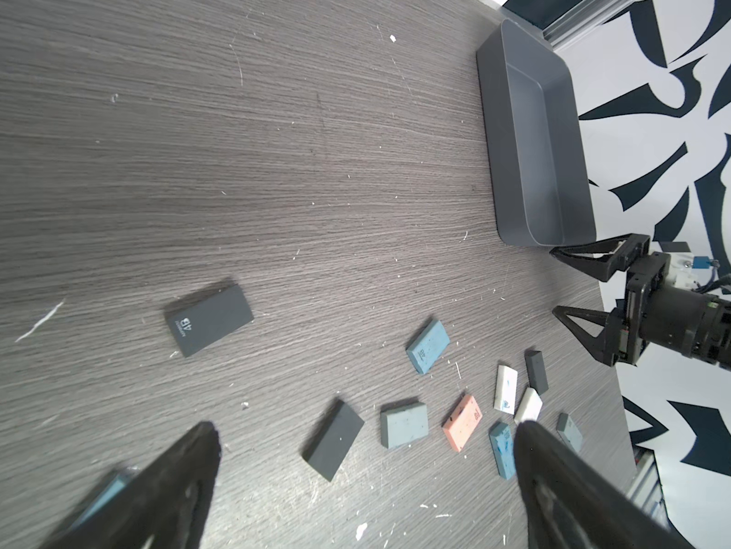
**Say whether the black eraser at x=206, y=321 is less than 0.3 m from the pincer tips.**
yes

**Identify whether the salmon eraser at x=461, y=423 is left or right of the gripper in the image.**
right

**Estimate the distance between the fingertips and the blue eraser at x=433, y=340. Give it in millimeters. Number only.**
208

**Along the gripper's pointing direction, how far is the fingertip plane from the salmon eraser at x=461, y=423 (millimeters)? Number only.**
139

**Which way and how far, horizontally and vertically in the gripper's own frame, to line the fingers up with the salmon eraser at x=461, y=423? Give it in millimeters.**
right by 97, down by 173

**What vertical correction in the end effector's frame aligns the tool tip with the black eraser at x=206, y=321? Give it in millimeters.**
down by 26

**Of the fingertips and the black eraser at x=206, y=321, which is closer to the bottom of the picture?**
the fingertips

